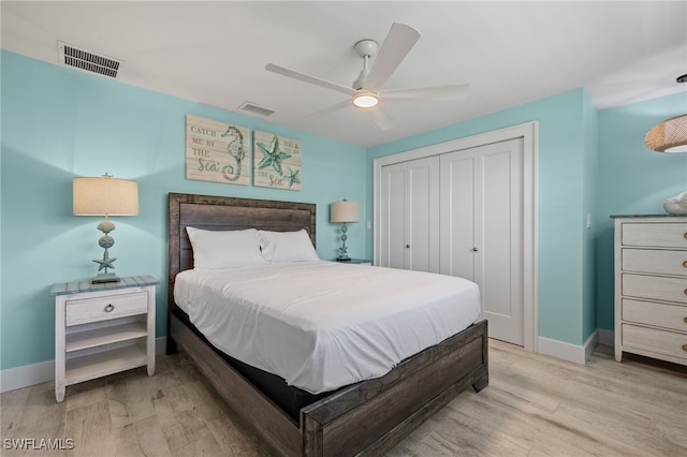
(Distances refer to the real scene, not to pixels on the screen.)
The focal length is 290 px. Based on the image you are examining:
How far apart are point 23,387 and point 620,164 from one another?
560 centimetres

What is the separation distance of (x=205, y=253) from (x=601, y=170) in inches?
164

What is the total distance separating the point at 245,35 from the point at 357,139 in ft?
8.04

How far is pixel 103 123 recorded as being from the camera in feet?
8.21

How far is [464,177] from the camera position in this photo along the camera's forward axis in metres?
3.43

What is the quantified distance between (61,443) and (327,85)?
8.23 feet

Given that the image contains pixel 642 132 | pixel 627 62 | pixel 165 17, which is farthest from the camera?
pixel 642 132

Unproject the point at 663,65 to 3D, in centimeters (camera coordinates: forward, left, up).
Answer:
(227, -247, 125)

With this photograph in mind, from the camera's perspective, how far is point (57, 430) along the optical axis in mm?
1681

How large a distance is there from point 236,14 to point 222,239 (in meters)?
1.81

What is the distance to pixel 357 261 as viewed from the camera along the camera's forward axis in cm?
403

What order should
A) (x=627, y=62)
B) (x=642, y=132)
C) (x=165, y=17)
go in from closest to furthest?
(x=165, y=17) < (x=627, y=62) < (x=642, y=132)

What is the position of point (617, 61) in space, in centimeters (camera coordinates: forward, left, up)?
(221, -207, 126)

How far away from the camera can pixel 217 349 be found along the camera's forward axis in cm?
192

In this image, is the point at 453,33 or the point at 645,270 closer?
the point at 453,33

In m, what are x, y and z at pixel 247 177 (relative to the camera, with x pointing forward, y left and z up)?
(3.35, 1.10, 0.58)

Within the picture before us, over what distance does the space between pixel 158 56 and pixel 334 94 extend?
143 centimetres

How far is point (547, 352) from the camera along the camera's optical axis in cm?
278

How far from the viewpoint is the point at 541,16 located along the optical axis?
1762mm

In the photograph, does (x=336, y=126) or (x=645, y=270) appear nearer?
(x=645, y=270)

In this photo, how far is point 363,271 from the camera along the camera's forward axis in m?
2.51

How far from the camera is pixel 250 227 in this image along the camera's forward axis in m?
3.29
